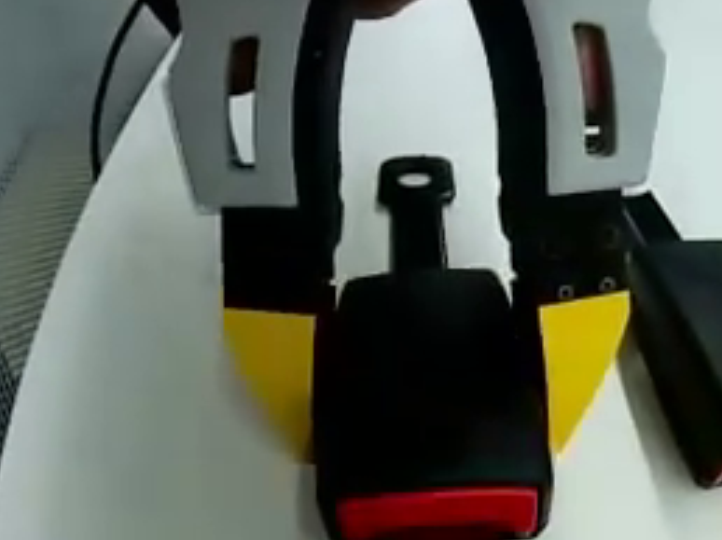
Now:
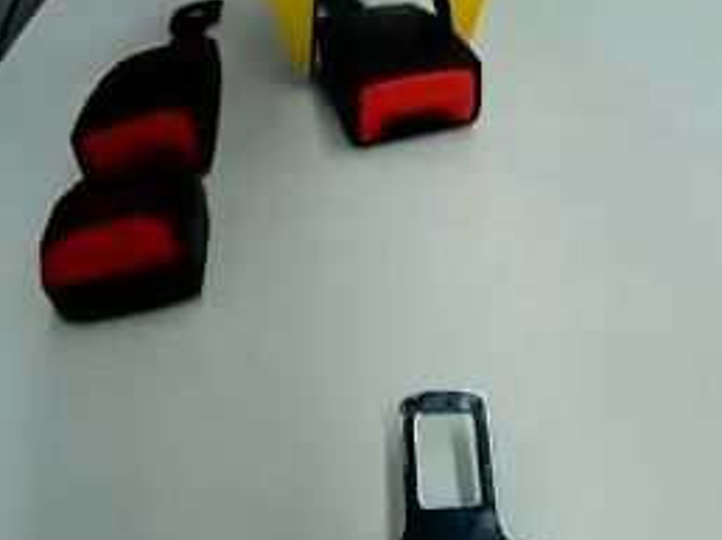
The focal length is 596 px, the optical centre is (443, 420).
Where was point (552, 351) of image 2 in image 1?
out of view
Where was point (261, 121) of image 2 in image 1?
hidden
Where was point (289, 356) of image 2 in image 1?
out of view
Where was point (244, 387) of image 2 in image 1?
out of view
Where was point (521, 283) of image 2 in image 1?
out of view
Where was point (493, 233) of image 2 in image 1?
out of view
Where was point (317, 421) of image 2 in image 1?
out of view
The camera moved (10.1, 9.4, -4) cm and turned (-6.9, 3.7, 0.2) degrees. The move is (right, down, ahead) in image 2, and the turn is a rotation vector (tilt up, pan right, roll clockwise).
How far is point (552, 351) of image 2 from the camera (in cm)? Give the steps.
Same point in image 1: out of view, so can't triangulate
Depth by eye ≈ 17.9 cm
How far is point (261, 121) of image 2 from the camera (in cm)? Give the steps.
Same point in image 1: hidden, so can't triangulate
Depth by eye ≈ 22.0 cm
